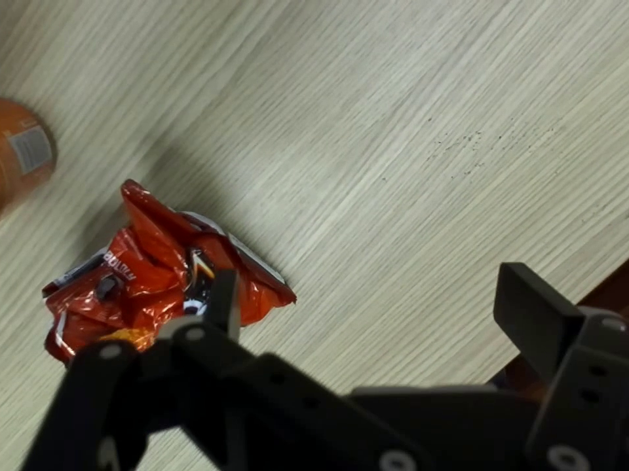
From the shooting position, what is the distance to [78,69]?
0.24 m

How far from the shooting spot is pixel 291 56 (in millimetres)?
260

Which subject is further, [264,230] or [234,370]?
[264,230]

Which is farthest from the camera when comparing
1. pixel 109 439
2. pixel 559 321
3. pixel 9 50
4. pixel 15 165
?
pixel 9 50

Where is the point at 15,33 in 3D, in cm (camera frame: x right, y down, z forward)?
(-15.2, -10.3, 23.4)

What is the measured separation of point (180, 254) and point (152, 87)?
9.7cm

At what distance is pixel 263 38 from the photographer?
0.835 feet

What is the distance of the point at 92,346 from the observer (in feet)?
0.34

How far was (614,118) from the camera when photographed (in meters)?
0.31

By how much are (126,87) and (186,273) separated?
0.11 m

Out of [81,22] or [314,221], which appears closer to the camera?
[81,22]

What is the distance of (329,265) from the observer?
11.96 inches

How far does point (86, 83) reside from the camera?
0.25 m

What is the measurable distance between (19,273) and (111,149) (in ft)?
0.32

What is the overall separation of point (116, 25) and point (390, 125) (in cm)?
15.8

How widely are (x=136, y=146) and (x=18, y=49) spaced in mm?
74

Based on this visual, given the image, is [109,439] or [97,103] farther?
[97,103]

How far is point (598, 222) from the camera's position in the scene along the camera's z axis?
0.33 m

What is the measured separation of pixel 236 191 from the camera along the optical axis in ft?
0.92

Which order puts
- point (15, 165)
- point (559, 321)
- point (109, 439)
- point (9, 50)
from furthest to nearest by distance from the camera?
point (9, 50) → point (15, 165) → point (559, 321) → point (109, 439)

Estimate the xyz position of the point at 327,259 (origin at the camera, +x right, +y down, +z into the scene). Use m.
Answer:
(0.008, 0.015, 0.302)

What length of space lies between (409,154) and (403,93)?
0.04 m

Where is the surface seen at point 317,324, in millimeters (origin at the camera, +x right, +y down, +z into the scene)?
(2, 59, 318)
